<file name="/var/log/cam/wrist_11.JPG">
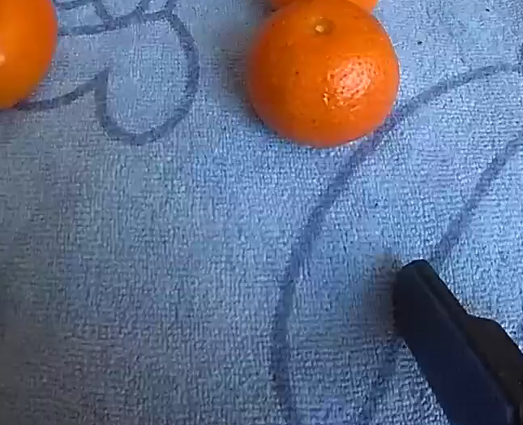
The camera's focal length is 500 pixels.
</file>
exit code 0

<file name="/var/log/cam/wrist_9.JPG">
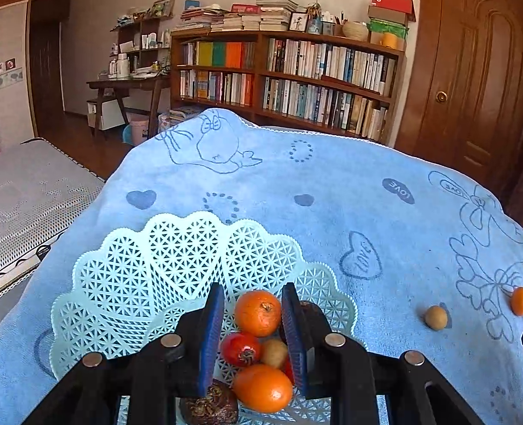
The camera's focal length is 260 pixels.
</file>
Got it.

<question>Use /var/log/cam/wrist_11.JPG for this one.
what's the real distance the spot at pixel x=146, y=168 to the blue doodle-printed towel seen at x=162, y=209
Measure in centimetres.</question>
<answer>I get 1.2 centimetres.</answer>
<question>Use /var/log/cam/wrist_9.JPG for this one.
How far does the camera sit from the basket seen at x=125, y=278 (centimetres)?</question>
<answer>The depth is 19.2 centimetres.</answer>
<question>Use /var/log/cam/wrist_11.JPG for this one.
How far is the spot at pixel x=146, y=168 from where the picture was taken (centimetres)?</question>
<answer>About 12.5 centimetres from the camera.</answer>
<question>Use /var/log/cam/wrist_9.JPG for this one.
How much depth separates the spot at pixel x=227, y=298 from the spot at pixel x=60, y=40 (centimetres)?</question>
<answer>About 295.0 centimetres.</answer>
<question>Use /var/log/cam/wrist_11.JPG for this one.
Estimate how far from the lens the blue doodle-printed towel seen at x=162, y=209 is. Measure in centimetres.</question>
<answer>It's 12.1 centimetres away.</answer>
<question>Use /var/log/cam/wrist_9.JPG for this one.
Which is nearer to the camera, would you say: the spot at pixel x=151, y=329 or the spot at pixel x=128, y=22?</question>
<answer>Going with the spot at pixel x=151, y=329.</answer>
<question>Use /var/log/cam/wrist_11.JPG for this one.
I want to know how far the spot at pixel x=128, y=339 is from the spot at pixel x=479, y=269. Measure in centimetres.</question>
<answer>About 8.7 centimetres.</answer>
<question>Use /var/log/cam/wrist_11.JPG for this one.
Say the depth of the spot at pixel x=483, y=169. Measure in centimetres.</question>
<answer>Close to 13.4 centimetres.</answer>
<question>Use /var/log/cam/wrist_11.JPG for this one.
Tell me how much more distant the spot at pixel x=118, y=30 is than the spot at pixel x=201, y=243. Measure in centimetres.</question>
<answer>Looks like 2.6 centimetres.</answer>
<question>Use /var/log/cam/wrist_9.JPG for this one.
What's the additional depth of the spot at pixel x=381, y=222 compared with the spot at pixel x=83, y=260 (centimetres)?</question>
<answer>Something like 20.2 centimetres.</answer>
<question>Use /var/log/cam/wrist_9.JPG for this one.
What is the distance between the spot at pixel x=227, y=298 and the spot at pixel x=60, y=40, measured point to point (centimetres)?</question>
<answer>roughly 604.3 centimetres</answer>
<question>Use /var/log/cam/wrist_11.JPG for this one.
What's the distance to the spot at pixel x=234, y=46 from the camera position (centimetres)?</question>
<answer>The camera is 14.5 centimetres from the spot at pixel x=234, y=46.</answer>
